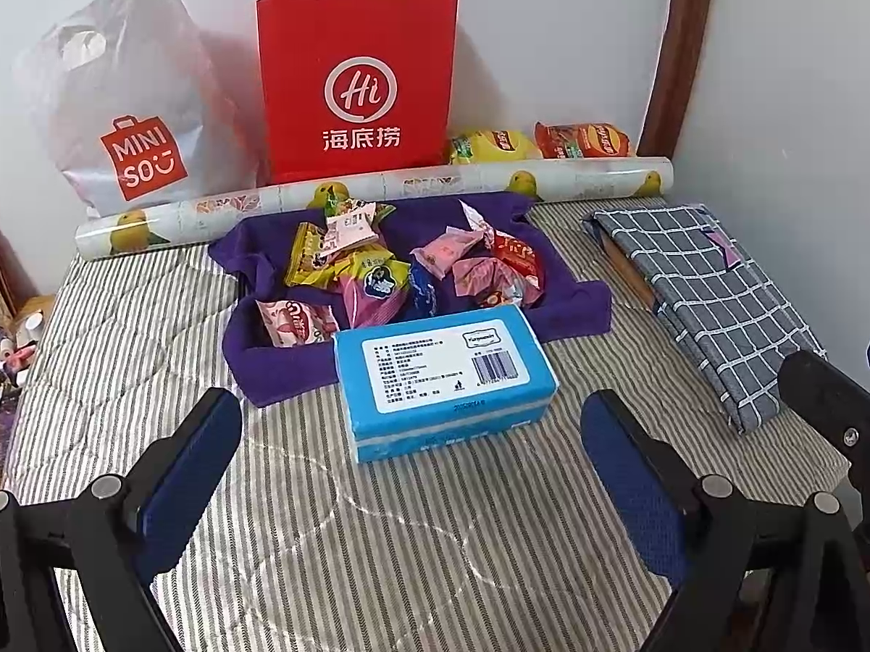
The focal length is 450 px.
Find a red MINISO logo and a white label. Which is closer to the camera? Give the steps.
Red MINISO logo: pixel (143, 159), depth ≈ 44.5 cm
White label: pixel (445, 379), depth ≈ 31.3 cm
Depths: 31.3 < 44.5
Answer: white label
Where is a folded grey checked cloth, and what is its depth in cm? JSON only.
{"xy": [708, 296], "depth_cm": 44.5}
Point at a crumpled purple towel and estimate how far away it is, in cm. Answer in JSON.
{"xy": [571, 306], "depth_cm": 41.1}
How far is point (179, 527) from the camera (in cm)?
7.0
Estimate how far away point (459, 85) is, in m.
0.650
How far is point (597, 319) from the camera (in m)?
0.424
